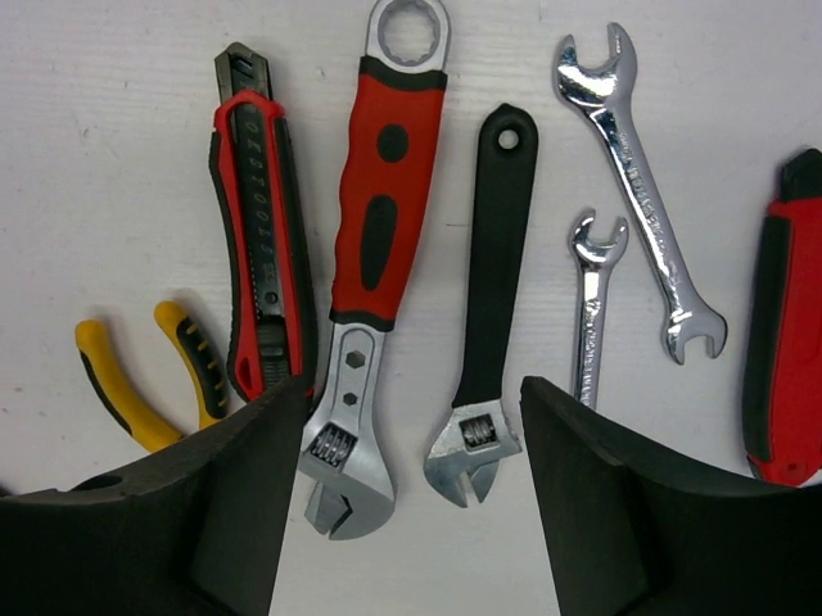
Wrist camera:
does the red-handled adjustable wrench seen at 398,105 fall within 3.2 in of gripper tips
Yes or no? No
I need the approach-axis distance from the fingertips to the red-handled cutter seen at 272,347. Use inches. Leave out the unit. 2.1
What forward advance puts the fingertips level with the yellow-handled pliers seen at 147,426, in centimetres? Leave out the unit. 3.8
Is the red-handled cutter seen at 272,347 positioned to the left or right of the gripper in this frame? left
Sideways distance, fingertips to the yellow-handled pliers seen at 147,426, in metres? left: 0.127
